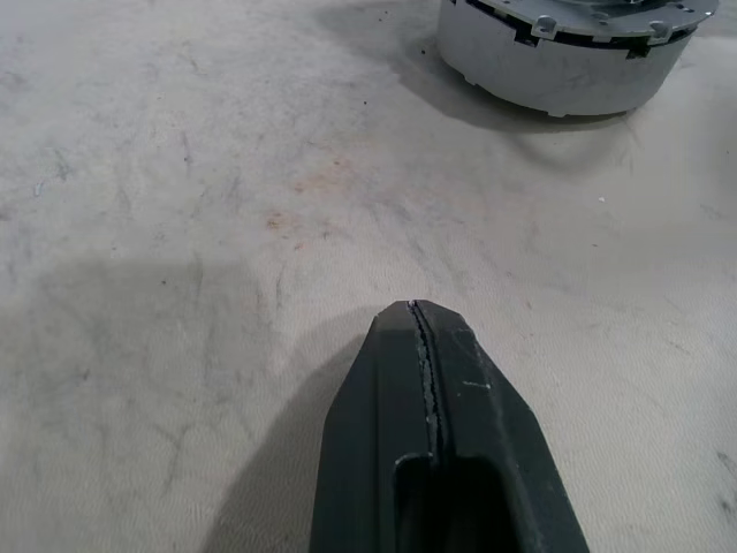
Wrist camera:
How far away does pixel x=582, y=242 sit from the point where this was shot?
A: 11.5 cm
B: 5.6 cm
A
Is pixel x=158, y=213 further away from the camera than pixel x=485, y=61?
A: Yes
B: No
B
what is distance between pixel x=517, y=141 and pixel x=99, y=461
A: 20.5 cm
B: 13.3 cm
B
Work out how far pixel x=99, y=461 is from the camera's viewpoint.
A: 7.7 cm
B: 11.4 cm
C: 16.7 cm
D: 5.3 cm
A
